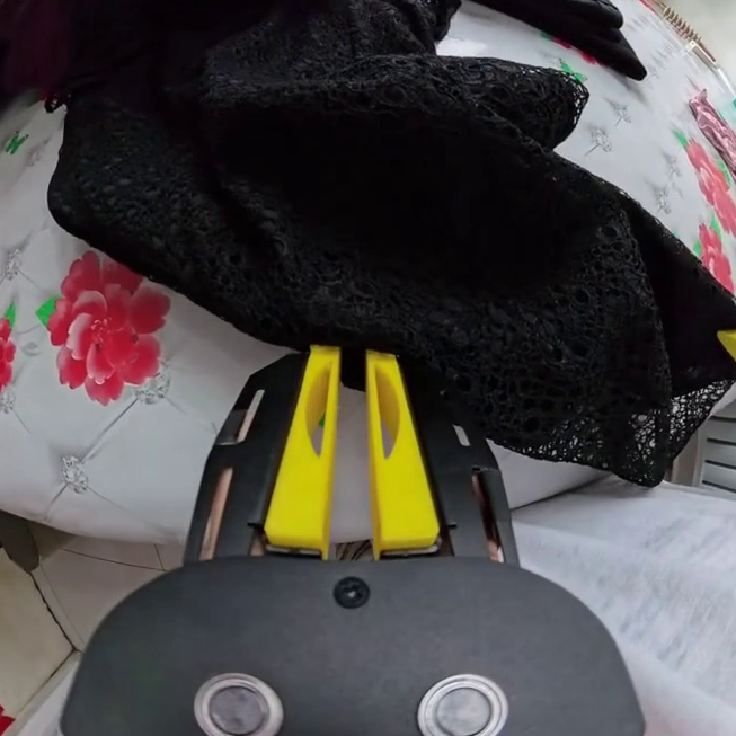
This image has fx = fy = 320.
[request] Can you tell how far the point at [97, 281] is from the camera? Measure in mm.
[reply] 257 millimetres
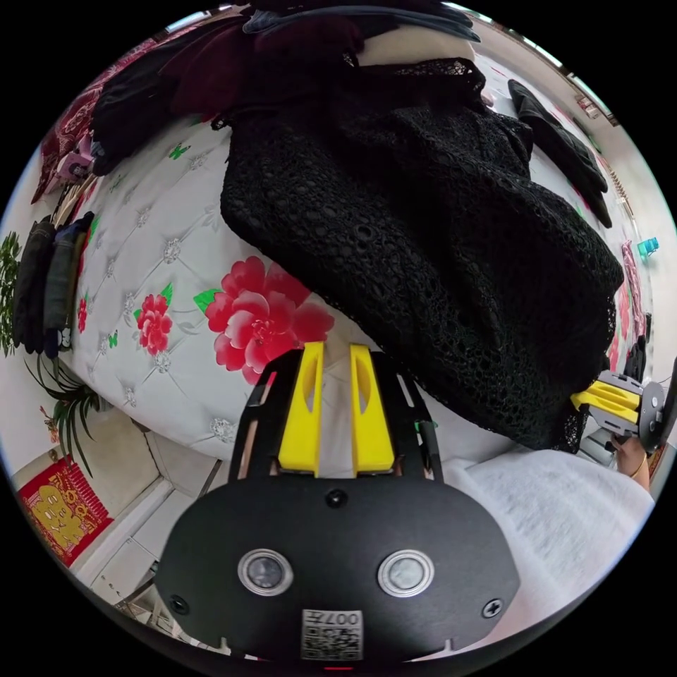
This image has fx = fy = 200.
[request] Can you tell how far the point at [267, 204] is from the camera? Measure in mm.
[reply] 151 millimetres
